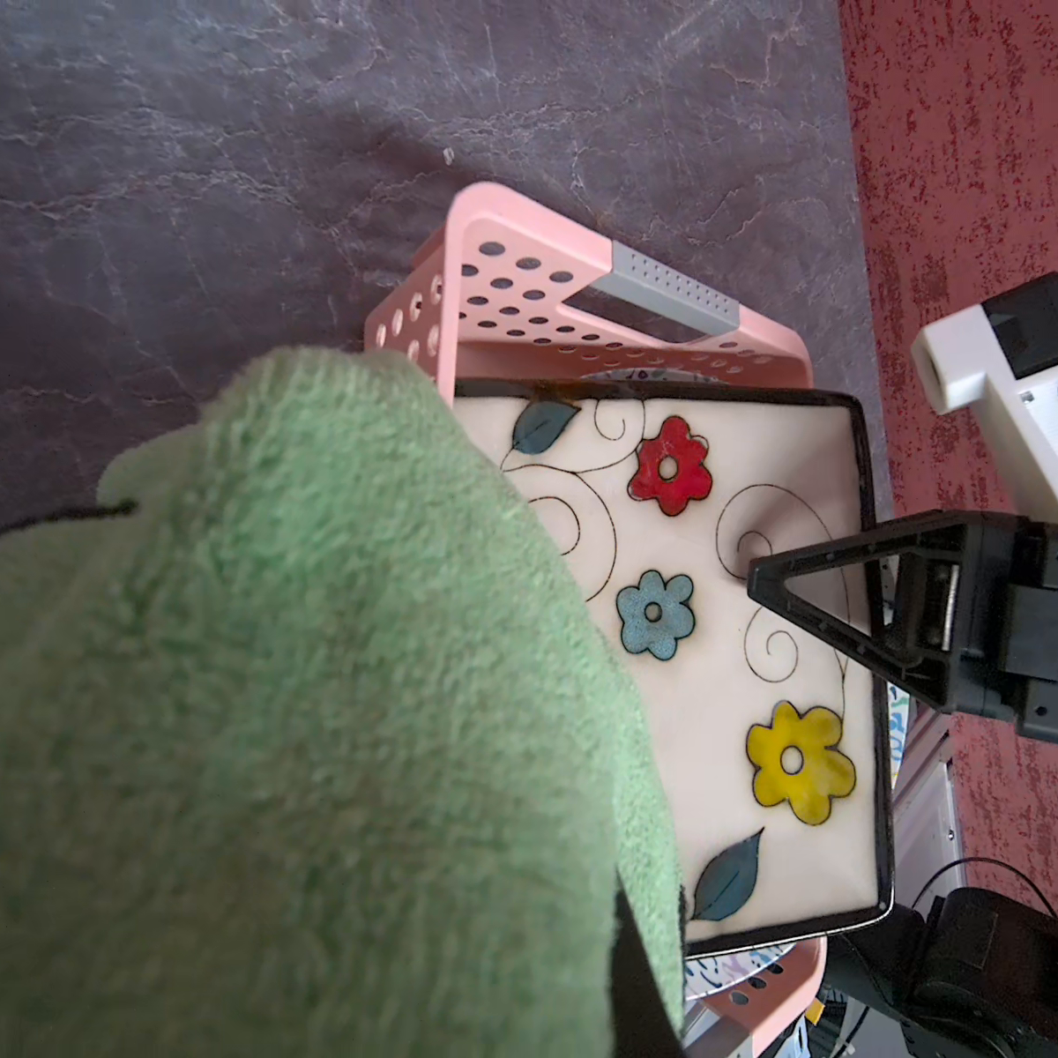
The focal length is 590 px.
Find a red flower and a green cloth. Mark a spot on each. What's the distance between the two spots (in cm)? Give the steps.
Red flower: pixel (672, 479), depth ≈ 26.0 cm
Green cloth: pixel (348, 685), depth ≈ 5.6 cm
Offset across the image ≈ 7.7 cm
Depth offset = 26.0 − 5.6 = 20.4 cm
Total distance = √(offset across the image² + depth offset²) = √(7.7² + 20.4²) = 21.8 cm
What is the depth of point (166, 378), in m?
0.191
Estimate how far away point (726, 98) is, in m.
0.411
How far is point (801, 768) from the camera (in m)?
0.265
